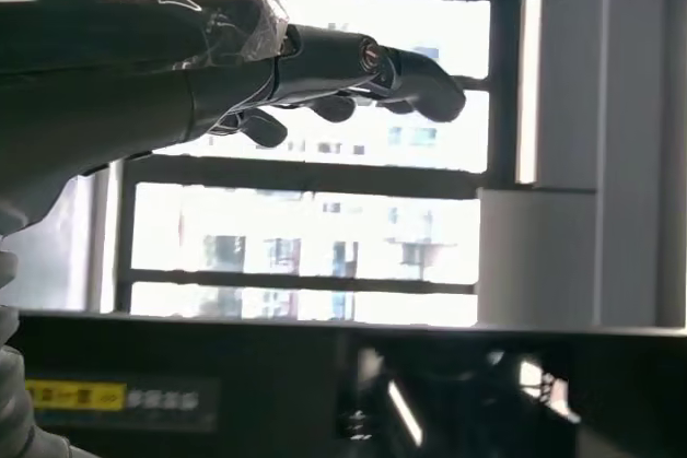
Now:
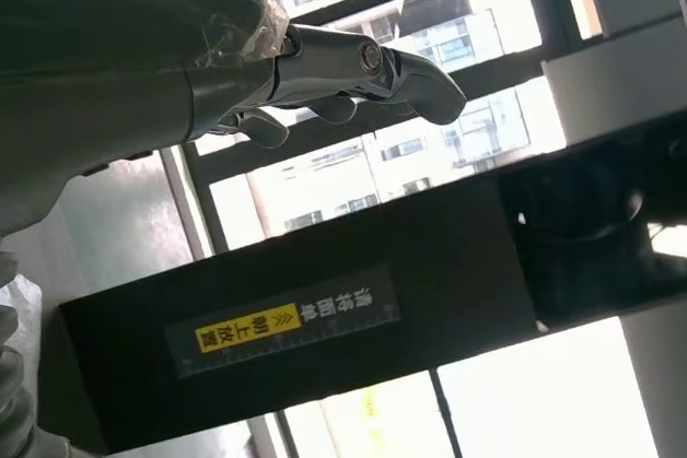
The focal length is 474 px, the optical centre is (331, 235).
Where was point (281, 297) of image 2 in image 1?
[116, 376]
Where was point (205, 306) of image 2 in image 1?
[36, 360]
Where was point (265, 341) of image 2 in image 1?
[82, 413]
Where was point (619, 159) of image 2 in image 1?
[444, 353]
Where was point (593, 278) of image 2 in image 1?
[392, 448]
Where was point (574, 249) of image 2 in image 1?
[385, 418]
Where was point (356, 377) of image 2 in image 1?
out of view
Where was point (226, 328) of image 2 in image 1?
[49, 389]
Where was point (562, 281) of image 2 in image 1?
[366, 442]
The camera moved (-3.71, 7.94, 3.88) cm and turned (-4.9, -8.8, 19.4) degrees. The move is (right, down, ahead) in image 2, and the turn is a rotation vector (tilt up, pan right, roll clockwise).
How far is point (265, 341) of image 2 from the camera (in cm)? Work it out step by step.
In image 1: (82, 413)
Lens distortion: small
Corrected for the turn = (82, 413) rotated by (4.9, 8.8, -19.4) degrees = (232, 415)
Shift in y = 415 - 341 = 74 px
Pixels from centre = 415 - 235 = 180 px
Depth = (focal length * move down - pixels from centre * move ahead) / shift = (474 * 7.94 - 180 * 3.88) / 74 = (3763.56 - 698.4) / 74 = 3065.16 / 74 = 41.4 cm
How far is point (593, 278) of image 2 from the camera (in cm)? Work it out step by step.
In image 1: (392, 448)
Lens distortion: small
Corrected for the turn = (392, 448) rotated by (4.9, 8.8, -19.4) degrees = (526, 365)
Shift in y = 365 - 278 = 87 px
Pixels from centre = 365 - 235 = 130 px
Depth = (focal length * move down - pixels from centre * move ahead) / shift = (474 * 7.94 - 130 * 3.88) / 87 = (3763.56 - 504.4) / 87 = 3259.16 / 87 = 37.5 cm
